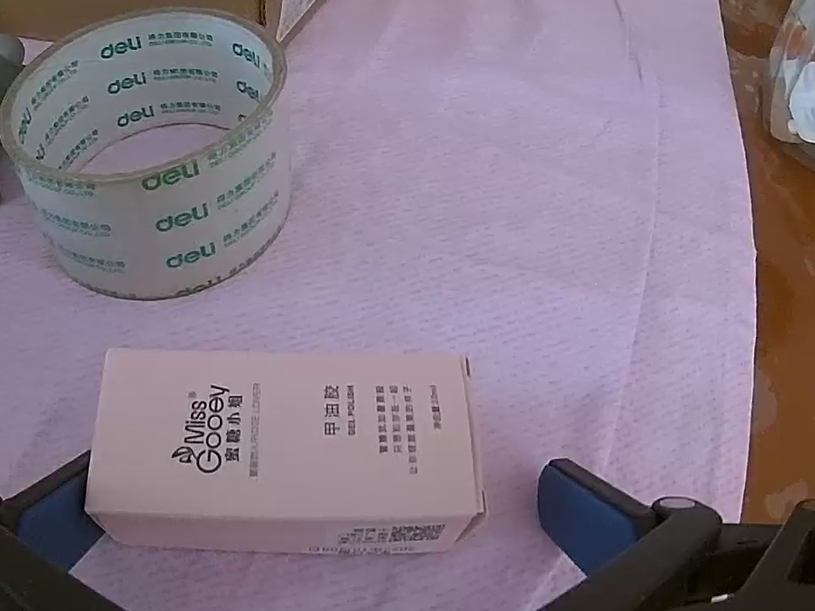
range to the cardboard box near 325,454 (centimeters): 11.8
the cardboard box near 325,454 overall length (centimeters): 7.3
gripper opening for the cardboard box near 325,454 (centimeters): 4.0
